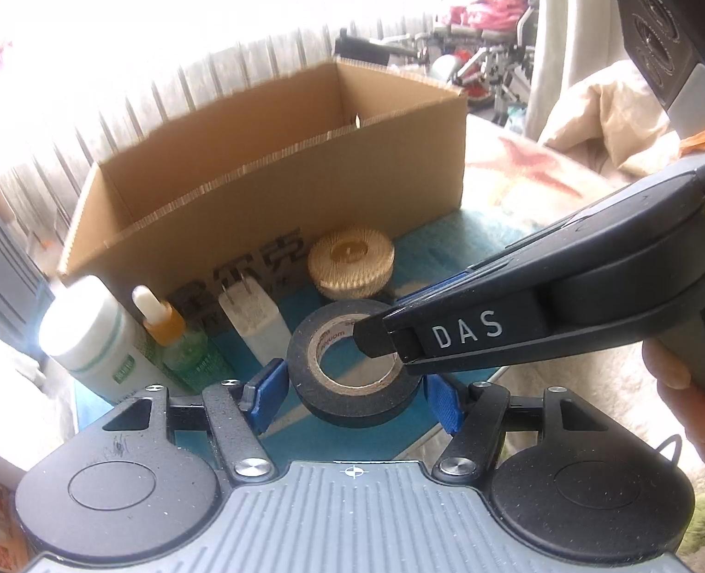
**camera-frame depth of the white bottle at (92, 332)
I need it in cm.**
Depth: 14.0 centimetres.

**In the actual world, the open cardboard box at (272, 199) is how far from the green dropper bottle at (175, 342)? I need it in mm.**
~106 millimetres

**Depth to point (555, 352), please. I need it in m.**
Its depth is about 0.065 metres.

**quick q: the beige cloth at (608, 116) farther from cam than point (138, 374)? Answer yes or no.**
yes

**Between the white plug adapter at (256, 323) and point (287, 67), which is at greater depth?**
Looks like point (287, 67).

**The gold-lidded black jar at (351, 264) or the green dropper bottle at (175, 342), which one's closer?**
That's the green dropper bottle.

